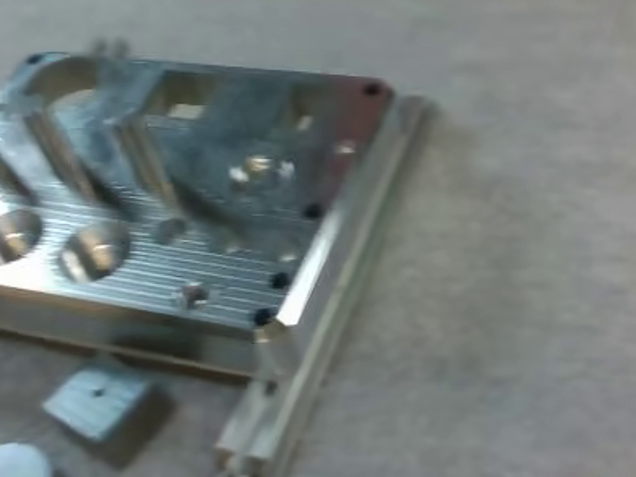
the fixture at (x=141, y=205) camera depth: 51.1 cm
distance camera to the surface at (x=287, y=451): 45.7 cm
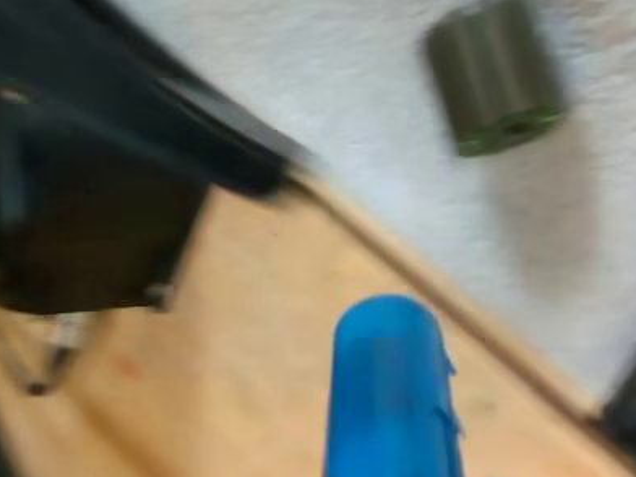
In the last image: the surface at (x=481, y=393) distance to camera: 35.9 cm
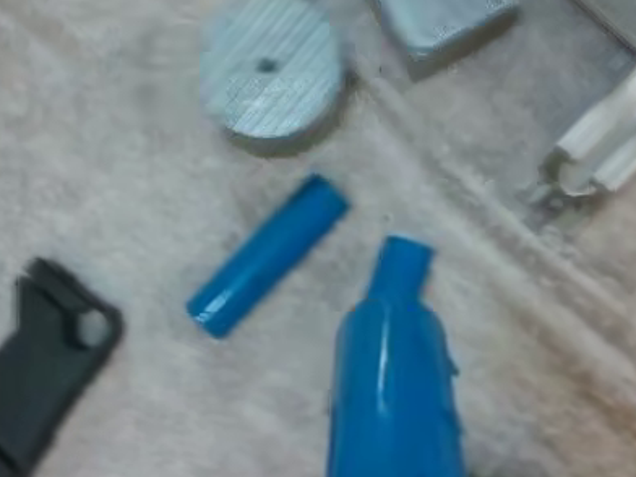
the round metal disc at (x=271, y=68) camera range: 33.0 cm
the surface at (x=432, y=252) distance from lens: 33.7 cm
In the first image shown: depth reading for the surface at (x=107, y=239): 50.2 cm
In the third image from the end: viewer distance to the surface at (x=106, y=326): 48.2 cm
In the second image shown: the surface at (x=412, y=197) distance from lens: 38.1 cm
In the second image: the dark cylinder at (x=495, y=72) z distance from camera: 31.6 cm
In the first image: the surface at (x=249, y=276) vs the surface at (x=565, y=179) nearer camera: the surface at (x=249, y=276)
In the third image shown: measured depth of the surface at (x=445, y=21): 32.6 cm
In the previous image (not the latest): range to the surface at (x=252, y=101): 44.5 cm
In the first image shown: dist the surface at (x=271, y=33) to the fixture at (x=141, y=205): 23.6 cm
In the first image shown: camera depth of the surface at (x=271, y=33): 70.1 cm
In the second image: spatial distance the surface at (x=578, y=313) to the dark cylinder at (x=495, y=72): 8.6 cm
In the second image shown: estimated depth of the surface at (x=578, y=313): 33.1 cm
